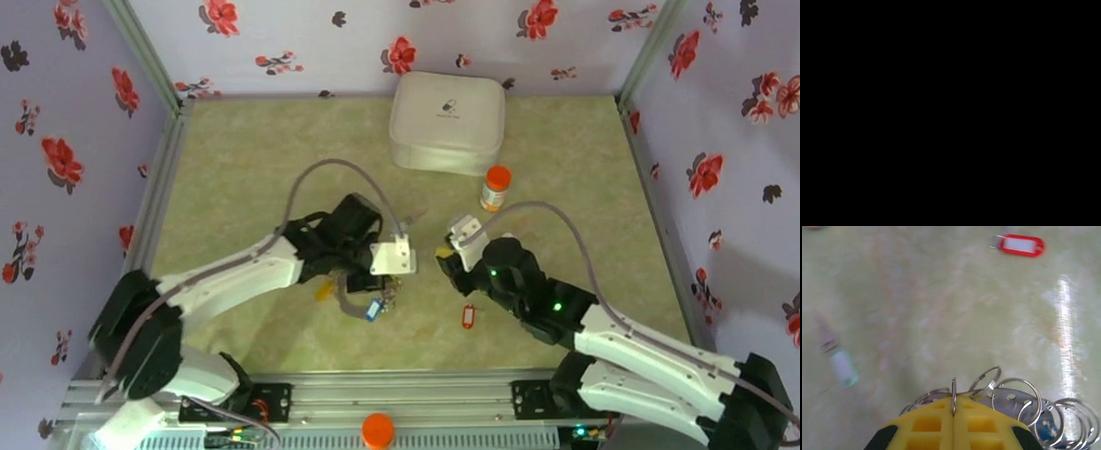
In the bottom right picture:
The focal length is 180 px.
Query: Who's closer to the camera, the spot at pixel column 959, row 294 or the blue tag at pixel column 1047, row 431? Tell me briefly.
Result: Should be the blue tag at pixel column 1047, row 431.
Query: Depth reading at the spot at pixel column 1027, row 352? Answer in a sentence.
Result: That's 0.185 m.
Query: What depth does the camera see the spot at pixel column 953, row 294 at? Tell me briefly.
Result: Somewhere near 0.208 m.
